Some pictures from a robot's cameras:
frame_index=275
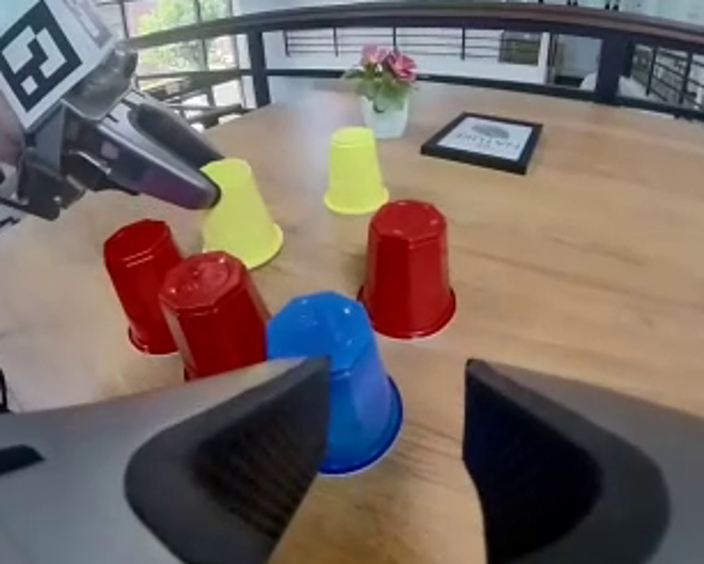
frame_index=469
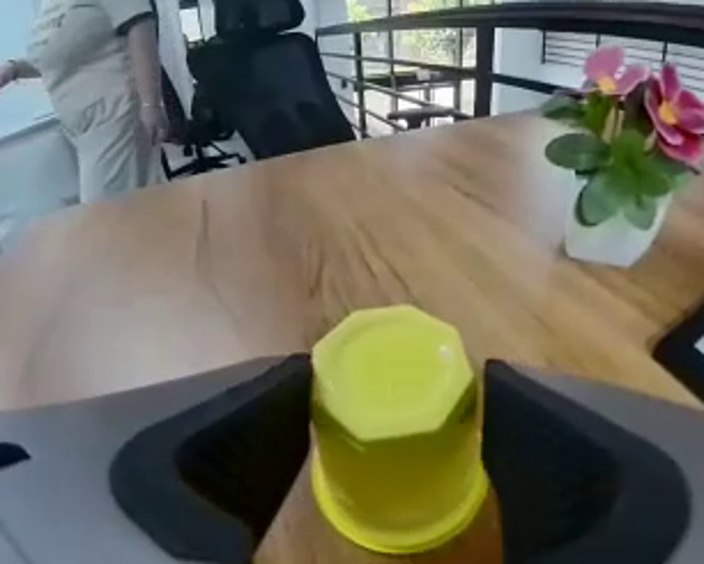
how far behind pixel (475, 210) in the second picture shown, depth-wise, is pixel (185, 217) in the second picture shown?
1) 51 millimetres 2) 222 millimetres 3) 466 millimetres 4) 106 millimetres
1)
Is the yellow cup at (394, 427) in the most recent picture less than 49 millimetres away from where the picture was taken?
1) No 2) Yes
1)
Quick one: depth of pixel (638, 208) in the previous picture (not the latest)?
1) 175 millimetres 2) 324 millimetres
2)
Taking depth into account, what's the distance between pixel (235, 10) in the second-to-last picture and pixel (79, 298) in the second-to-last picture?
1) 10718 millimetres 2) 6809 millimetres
2)
